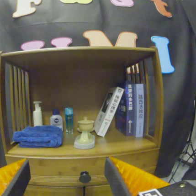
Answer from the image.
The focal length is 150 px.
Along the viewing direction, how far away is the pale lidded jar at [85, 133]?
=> Around 53.0 cm.
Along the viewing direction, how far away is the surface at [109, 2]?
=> Around 89.5 cm.
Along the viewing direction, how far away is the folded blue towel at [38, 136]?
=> Around 47.8 cm.
